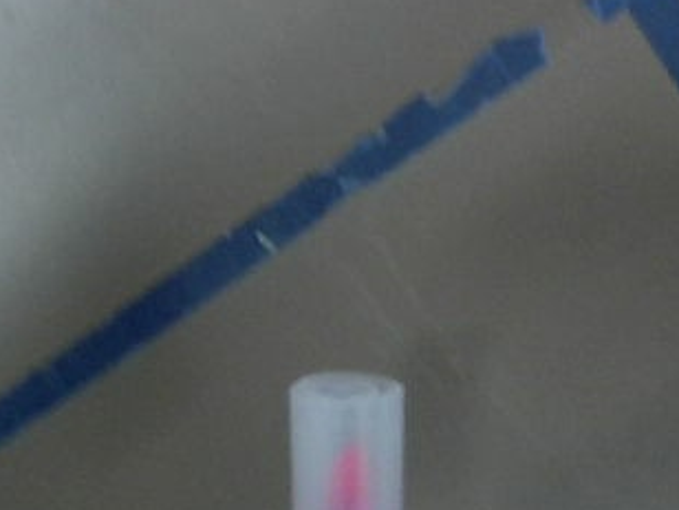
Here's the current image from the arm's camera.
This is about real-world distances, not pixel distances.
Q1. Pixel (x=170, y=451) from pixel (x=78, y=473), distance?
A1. 2.3 cm.

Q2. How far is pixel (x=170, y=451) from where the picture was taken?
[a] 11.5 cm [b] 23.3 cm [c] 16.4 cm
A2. b

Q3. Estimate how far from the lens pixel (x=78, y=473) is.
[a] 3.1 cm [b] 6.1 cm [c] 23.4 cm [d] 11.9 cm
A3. c

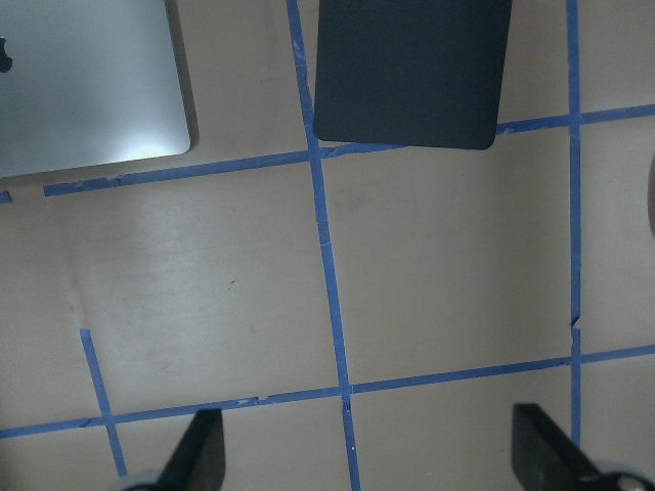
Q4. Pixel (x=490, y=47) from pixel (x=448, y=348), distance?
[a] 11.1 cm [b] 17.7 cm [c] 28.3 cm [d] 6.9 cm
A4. c

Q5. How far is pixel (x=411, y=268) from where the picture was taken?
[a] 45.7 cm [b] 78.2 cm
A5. a

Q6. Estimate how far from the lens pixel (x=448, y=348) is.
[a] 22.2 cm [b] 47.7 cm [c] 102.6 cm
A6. b

